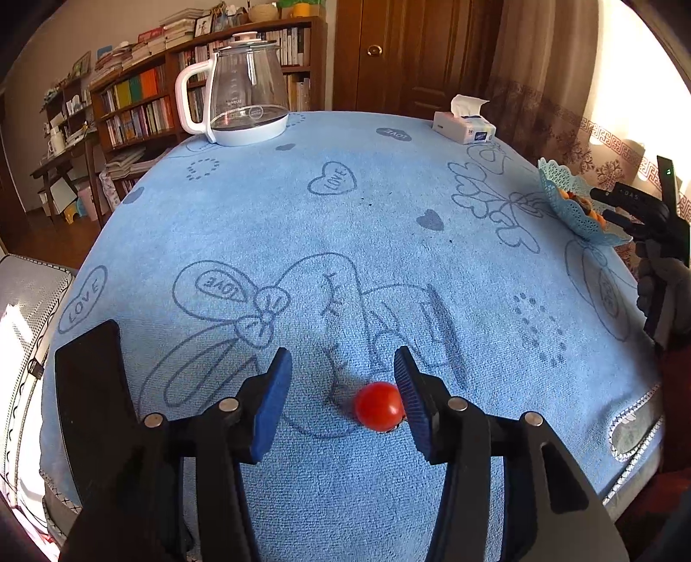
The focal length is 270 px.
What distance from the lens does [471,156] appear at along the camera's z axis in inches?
15.93

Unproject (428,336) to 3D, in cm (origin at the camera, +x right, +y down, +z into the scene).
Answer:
(5.8, 3.5, 17.2)

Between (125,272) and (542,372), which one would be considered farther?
(125,272)

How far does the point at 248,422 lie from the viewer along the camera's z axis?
0.231ft

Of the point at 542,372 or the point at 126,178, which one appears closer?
the point at 542,372

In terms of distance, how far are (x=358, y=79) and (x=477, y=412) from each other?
1.511 meters

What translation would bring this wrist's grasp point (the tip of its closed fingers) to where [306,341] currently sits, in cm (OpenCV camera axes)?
(-2.3, 0.1, 3.5)

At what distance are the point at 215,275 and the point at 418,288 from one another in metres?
0.162

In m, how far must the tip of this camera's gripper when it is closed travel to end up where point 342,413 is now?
0.037

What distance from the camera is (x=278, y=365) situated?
4.10 inches

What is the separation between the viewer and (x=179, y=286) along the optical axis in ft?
0.603

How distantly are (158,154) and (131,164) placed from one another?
0.235 metres

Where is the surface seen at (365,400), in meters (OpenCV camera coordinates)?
(0.011, 0.058, 0.125)

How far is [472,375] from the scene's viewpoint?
153 mm

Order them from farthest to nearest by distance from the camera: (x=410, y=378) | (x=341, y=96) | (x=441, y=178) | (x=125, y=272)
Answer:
(x=341, y=96), (x=441, y=178), (x=125, y=272), (x=410, y=378)

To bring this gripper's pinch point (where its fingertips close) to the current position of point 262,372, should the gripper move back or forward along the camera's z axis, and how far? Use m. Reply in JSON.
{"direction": "forward", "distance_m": 0.018}

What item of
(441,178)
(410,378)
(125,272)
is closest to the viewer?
(410,378)

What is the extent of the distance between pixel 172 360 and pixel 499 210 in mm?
379

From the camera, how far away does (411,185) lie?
1.013ft

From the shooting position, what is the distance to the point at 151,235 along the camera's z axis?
0.219 m

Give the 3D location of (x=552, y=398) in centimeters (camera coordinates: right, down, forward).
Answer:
(15.4, 8.4, 13.6)

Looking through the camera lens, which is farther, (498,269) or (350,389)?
(498,269)

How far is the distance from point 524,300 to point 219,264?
0.879 feet

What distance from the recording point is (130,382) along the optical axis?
127mm

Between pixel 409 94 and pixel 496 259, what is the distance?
133.5cm

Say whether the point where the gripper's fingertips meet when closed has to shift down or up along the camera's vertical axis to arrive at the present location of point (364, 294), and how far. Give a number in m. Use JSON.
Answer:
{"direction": "up", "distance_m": 0.028}

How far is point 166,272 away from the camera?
19.1cm
